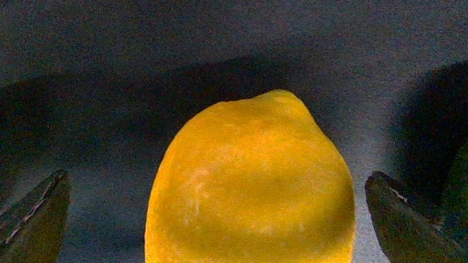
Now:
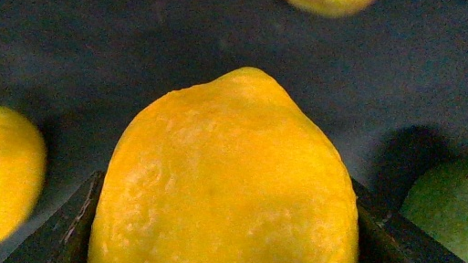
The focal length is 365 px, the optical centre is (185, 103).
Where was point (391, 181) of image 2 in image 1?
[432, 135]
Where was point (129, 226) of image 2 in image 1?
moved
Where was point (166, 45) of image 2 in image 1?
out of view
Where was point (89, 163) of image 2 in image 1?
[42, 151]
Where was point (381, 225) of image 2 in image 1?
on the gripper
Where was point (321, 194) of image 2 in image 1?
moved
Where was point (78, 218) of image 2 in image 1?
on the gripper
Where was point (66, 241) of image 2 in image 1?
on the gripper
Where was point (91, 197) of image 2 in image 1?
on the gripper
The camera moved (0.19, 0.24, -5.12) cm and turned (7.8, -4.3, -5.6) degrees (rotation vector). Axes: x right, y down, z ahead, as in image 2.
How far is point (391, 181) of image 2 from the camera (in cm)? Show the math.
In image 1: (432, 135)
Lens distortion: small
With the camera's turn undone = (432, 135) rotated by (-7.8, 4.3, 5.6) degrees = (474, 217)
Parallax in x = 474 - 391 = 83 px
Pixels from centre = 474 - 185 = 289 px
Depth = (focal length · move right - pixels from centre · move ahead) / parallax = (365 · 0.19 - 289 · (-5.12)) / 83 = (69.35 - (-1479.68)) / 83 = 1549.03 / 83 = 18.7 cm
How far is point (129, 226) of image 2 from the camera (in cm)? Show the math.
In image 1: it moved, so can't triangulate
Depth ≈ 7.1 cm
